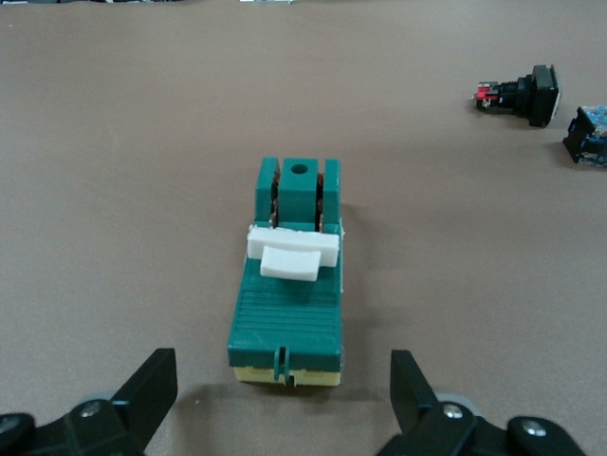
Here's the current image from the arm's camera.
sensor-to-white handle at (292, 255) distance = 0.15 m
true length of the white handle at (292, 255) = 0.02 m
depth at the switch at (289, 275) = 0.14 m
